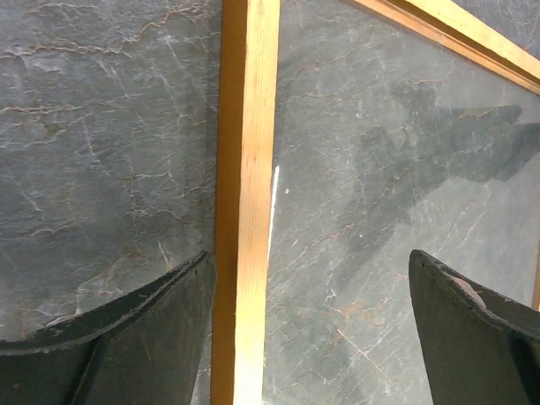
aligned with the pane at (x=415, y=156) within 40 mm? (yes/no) No.
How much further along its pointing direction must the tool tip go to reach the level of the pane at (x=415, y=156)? I'd say 112 mm.
